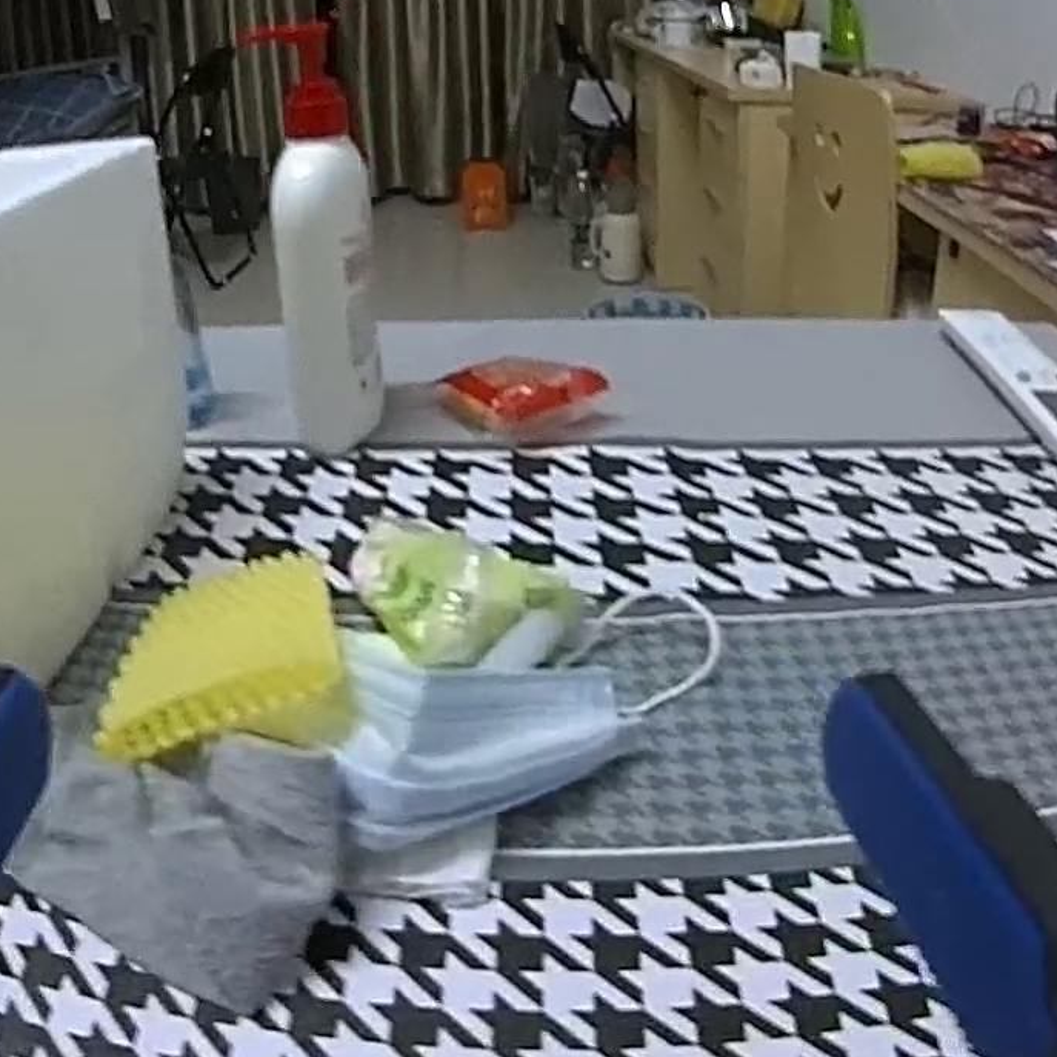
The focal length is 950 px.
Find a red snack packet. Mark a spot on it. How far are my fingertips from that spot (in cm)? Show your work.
Where the fingertips would meet: pixel (442, 667), depth ≈ 12.9 cm
Red snack packet: pixel (526, 396), depth ≈ 44.6 cm
Forward = object depth − fingertip depth = 44.6 − 12.9 = 31.7 cm
Right of the fingertips ≈ 4.3 cm
Down from the fingertips ≈ -4.2 cm
Total distance = √(forward² + right² + down²) = √(31.7² + 4.3² + (-4.2)²) = 32.3 cm
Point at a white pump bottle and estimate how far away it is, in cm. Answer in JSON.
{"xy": [326, 285], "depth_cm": 41.4}
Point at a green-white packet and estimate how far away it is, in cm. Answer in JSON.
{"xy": [457, 577], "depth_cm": 30.0}
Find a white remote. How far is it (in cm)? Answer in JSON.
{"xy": [1042, 385], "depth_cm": 44.1}
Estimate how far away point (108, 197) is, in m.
0.325
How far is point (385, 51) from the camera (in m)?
3.668
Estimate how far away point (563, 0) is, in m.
3.557
